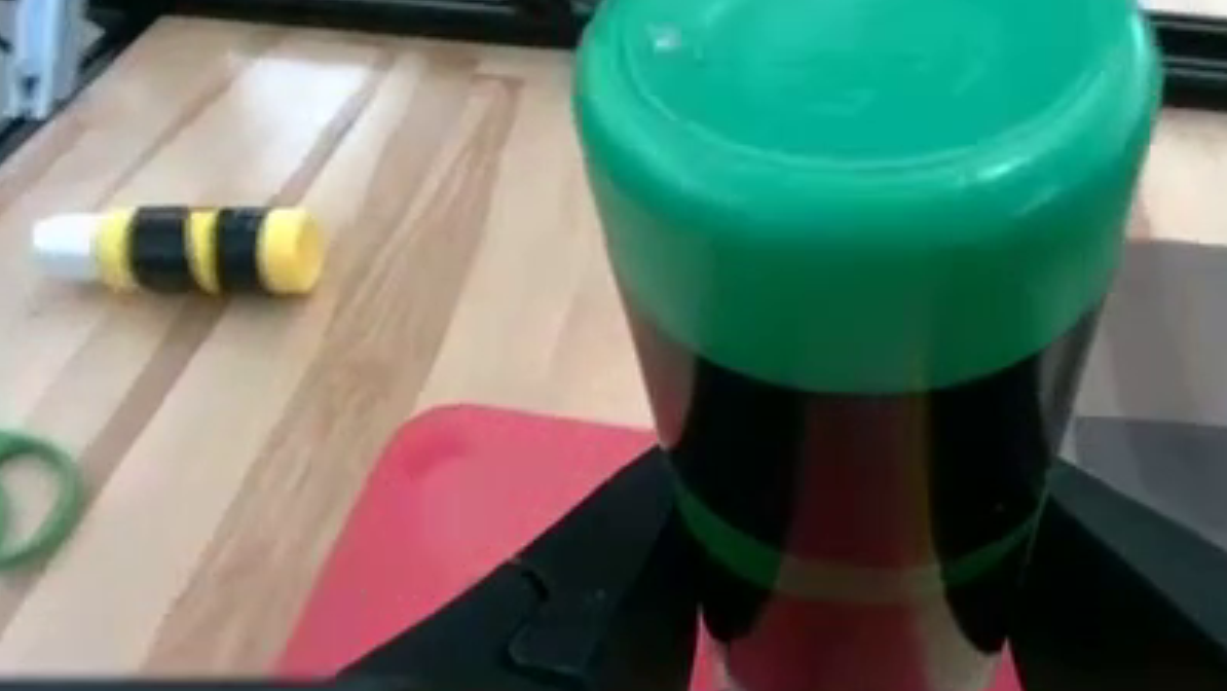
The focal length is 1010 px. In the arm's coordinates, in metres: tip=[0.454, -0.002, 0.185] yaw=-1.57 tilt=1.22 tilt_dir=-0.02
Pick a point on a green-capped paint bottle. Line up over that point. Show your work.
Green-capped paint bottle: at (864, 214)
Where the gripper would land: (852, 479)
Gap right in the image: about -0.008 m
Gap up in the image: about -0.028 m (measured parallel to the ground, though from here the point appears above the landing spot)
Image right, in the arm's axes = (cos(yaw), sin(yaw)) = (cos(-1.57), sin(-1.57)) = (0.001, -1.000)
Image up, in the arm's axes = (-sin(yaw), cos(yaw)) = (1.000, 0.001)
Move = gap right * image right + gap up * image up = -0.008 * (0.001, -1.000) + (-0.028) * (1.000, 0.001) = (-0.028, 0.008) m
New position = tip + move = (0.454, -0.002) + (-0.028, 0.008) = (0.426, 0.006) m
Distance to move = sqrt((-0.028)^2 + 0.008^2) = 0.029 m
Lined up before moving (within 0.02 m)? 0.029 >= 0.02, so no
